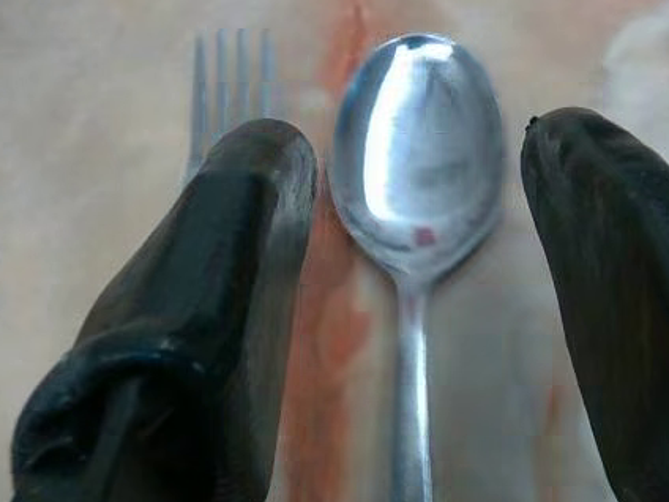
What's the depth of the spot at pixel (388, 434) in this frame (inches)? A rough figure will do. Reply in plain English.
The depth of the spot at pixel (388, 434) is 4 inches.

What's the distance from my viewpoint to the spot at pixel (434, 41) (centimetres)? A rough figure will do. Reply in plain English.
The depth of the spot at pixel (434, 41) is 15 centimetres.

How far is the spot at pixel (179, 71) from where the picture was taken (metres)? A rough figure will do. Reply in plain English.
The estimated depth of the spot at pixel (179, 71) from the camera is 0.18 metres.

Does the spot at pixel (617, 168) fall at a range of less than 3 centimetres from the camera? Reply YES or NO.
NO.

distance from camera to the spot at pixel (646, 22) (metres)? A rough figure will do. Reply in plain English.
The distance from the camera to the spot at pixel (646, 22) is 0.15 metres.

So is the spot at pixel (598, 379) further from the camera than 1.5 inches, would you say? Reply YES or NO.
YES.

